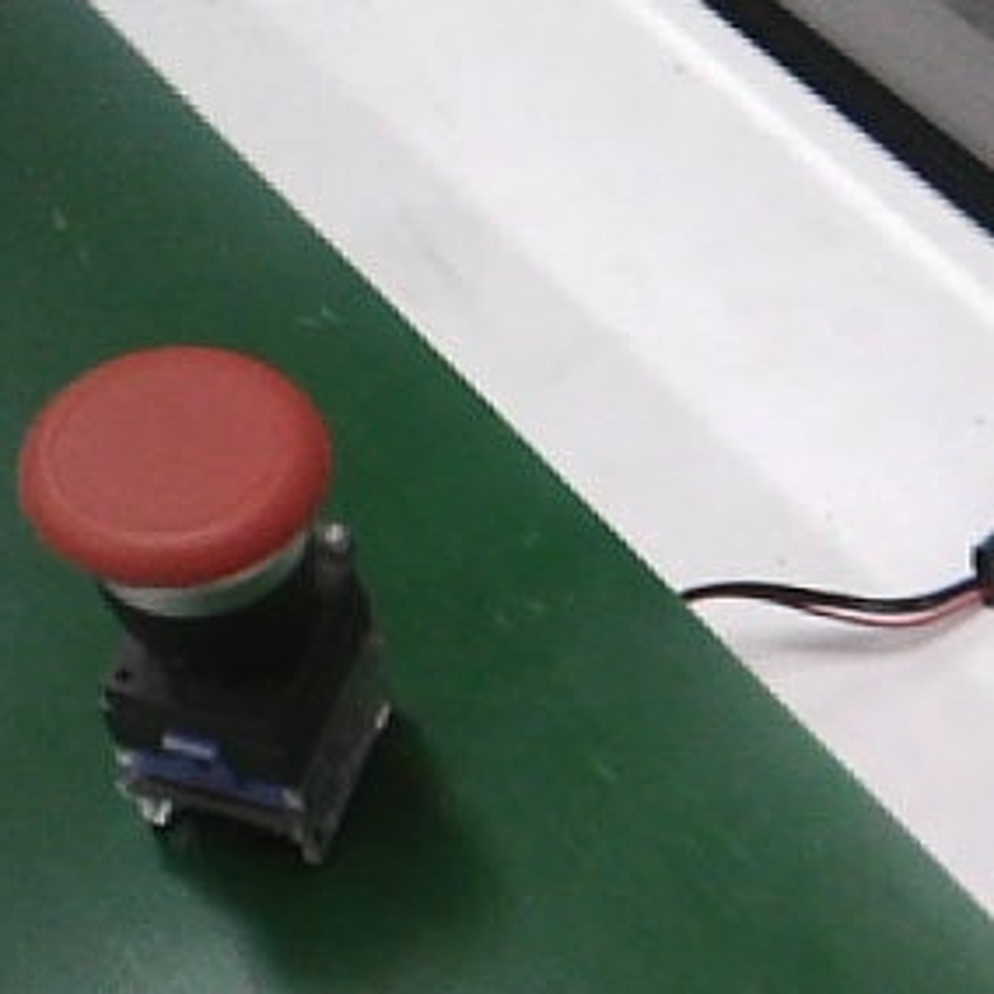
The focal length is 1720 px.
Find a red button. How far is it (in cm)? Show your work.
Location: (180, 460)
Edges: (22, 467), (330, 467)
Size in pixels = 330 - 22 = 308 px
Physical size ≈ 3.8 cm
Depth = focal length · physical size / size in pixels = 1720 · 3.8 / 308 = 21.2 cm
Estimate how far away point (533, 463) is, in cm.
31.2
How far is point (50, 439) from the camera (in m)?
0.220
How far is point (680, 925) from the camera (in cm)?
26.5
